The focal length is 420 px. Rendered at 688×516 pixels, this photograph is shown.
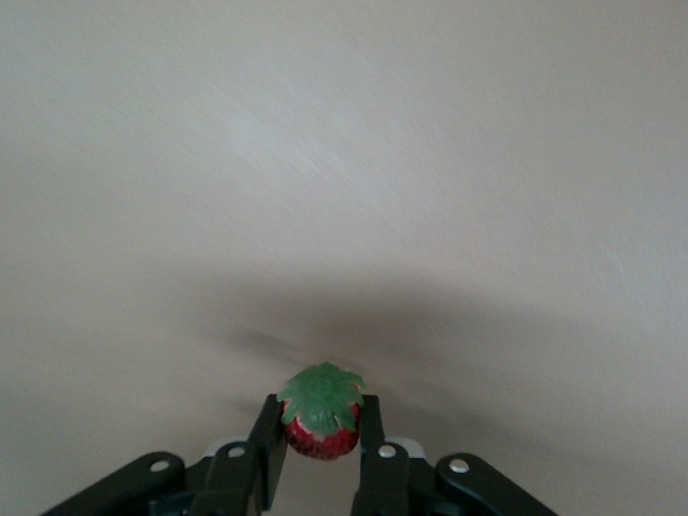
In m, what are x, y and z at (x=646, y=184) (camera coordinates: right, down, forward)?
(0.126, -0.033, 0.174)

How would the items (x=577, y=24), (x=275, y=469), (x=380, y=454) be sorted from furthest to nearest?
(x=577, y=24) → (x=275, y=469) → (x=380, y=454)

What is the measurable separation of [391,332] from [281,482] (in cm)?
8.3

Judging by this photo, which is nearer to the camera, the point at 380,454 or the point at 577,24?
the point at 380,454

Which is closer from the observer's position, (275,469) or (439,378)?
(275,469)

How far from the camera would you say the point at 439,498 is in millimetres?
105

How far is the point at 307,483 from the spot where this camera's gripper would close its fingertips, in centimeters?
4.2

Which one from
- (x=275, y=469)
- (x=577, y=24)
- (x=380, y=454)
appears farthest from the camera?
(x=577, y=24)

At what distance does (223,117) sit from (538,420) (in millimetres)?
188

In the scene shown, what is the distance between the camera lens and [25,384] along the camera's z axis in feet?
0.600

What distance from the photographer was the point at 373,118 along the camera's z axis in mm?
173

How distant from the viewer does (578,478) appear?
183mm

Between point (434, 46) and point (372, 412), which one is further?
point (434, 46)

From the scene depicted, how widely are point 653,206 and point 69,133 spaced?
0.817 feet

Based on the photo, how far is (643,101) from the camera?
17.2cm

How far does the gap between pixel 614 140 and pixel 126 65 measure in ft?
0.678

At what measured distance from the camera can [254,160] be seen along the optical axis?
0.574 feet

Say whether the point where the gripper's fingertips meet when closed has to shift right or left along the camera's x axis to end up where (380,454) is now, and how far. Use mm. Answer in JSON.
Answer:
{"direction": "right", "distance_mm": 19}

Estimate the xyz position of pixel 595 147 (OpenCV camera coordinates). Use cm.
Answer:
(10.4, -4.8, 17.3)

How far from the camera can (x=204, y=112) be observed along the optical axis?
0.174 m

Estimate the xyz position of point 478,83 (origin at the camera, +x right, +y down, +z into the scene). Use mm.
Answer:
(54, -74, 172)

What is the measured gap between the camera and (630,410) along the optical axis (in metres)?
0.181

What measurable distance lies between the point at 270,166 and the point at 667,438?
208 millimetres

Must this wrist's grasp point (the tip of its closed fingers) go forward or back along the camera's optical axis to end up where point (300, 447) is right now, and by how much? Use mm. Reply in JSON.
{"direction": "back", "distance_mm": 29}

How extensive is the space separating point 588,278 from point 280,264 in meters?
0.132

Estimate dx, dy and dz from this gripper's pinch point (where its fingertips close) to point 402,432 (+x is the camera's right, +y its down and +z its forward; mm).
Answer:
(34, 12, 18)

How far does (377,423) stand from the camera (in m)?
0.140
